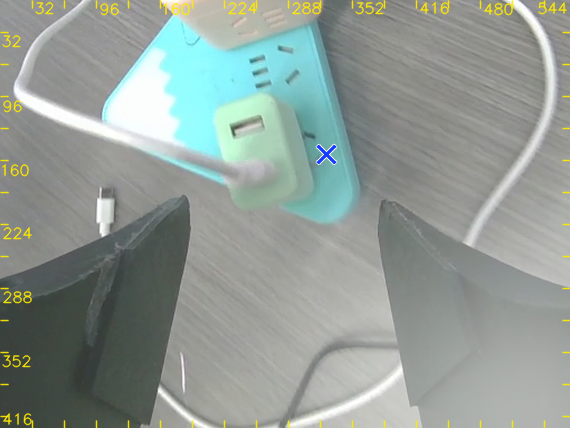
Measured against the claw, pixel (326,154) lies right.
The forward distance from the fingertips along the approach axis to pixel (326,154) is 0.045 m.
